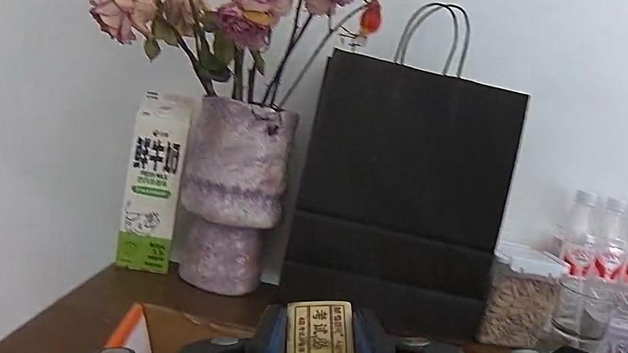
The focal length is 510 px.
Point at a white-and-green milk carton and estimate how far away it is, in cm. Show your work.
Location: (152, 186)
Endpoints: (139, 270), (168, 94)
Size in the image = √((168 − 139)² + (270 − 94)²) = 178 px
Physical size ≈ 23.7 cm
Distance = focal length × physical size / size in the image = 510 × 23.7 / 178 = 67.9 cm
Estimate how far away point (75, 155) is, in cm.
72.6
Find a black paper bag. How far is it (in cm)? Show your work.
Location: (410, 203)
Endpoints: (300, 175), (502, 222)
Size in the image = √((502 − 300)² + (222 − 175)²) = 207 px
Physical size ≈ 25.5 cm
Distance = focal length × physical size / size in the image = 510 × 25.5 / 207 = 62.8 cm
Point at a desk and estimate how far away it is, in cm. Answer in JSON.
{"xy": [56, 324], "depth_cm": 43.9}
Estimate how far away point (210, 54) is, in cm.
58.9
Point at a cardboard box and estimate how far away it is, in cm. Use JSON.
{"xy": [191, 324], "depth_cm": 38.1}
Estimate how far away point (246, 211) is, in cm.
60.8
